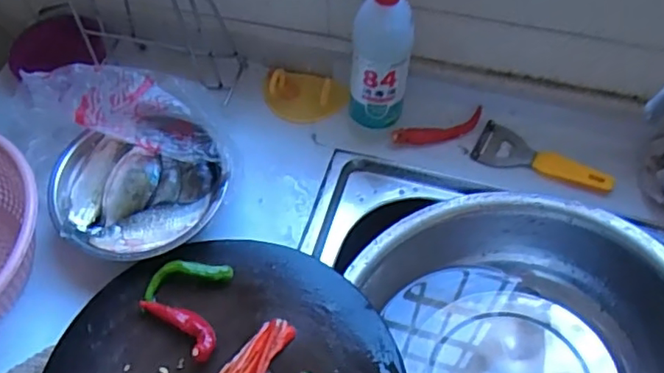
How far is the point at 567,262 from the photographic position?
657 mm

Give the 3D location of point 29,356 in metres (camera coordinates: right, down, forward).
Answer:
(-0.308, 0.173, 0.572)

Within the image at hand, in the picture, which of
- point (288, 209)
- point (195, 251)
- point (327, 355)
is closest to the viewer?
point (327, 355)

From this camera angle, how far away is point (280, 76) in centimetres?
72.9

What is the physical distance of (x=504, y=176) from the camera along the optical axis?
680 mm

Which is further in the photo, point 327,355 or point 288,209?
point 288,209

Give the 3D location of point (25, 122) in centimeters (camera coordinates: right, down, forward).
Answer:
(-35.4, -7.4, 66.4)

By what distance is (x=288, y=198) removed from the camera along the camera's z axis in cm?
66.0

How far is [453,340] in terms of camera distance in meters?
0.669

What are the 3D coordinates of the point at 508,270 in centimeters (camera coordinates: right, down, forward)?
(20.4, 9.8, 69.0)

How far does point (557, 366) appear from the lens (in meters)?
0.632

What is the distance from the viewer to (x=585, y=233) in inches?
24.93

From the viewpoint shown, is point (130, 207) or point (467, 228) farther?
point (467, 228)

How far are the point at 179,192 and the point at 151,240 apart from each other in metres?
0.067

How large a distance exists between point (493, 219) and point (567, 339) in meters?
0.150

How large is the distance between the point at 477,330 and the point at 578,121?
26.1 centimetres

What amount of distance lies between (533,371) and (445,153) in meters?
0.258

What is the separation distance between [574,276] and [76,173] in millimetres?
558

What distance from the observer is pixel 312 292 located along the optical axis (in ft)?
1.863

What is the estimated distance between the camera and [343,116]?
0.713m

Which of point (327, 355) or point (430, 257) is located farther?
point (430, 257)

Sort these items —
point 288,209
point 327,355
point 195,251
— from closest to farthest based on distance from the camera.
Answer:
point 327,355
point 195,251
point 288,209

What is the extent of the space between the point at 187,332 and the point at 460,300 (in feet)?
1.063
